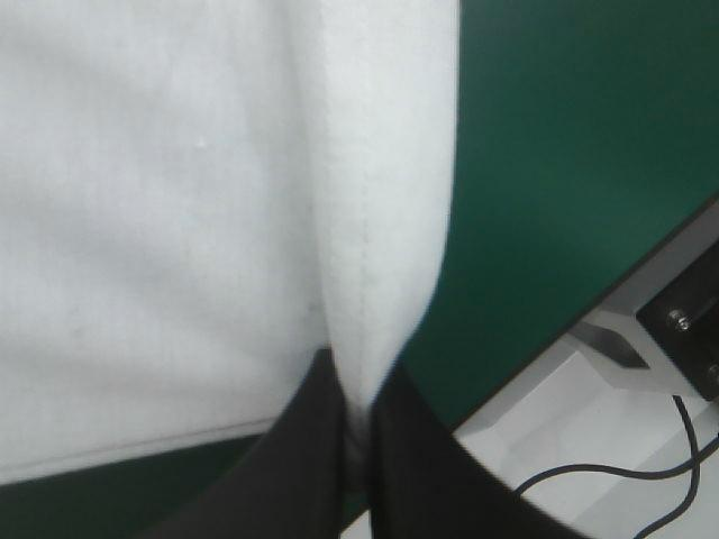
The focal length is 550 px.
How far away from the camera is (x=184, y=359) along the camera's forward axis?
4.92 inches

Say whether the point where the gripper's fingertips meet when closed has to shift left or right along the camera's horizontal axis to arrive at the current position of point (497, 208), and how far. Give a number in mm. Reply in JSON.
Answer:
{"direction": "right", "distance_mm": 30}

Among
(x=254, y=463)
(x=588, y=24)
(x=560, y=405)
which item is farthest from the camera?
(x=560, y=405)

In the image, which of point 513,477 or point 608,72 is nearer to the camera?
point 608,72

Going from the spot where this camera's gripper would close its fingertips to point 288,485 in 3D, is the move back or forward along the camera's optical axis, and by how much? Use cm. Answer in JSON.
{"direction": "back", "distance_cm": 5.1}

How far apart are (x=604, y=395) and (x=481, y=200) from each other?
0.314 m

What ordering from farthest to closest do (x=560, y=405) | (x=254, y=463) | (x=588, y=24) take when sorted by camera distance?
(x=560, y=405), (x=588, y=24), (x=254, y=463)

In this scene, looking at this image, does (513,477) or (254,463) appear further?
(513,477)

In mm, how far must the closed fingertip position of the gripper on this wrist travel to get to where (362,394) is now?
21

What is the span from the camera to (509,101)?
118 mm

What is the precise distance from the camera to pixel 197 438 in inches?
5.05

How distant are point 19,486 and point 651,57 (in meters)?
0.168

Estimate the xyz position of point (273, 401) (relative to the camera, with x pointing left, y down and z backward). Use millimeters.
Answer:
(19, 37, -129)

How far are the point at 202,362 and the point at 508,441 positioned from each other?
305 millimetres

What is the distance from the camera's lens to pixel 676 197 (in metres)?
0.132

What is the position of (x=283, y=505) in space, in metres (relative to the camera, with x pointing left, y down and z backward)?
(0.008, 0.030, -0.064)

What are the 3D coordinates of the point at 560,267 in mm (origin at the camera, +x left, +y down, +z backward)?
(-49, 6, -133)

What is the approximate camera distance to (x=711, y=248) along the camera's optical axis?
210 mm

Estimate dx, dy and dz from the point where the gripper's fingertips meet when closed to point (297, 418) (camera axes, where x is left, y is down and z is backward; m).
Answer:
(0.011, -0.004, 0.033)

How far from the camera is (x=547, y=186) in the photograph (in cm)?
12.6

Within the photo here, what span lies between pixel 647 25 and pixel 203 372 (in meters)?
0.123

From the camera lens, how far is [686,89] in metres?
0.125

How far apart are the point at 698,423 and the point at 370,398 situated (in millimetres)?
373

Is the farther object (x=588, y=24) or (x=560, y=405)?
(x=560, y=405)

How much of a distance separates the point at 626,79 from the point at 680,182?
0.094ft

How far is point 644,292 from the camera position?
216 millimetres

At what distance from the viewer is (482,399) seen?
0.142 metres
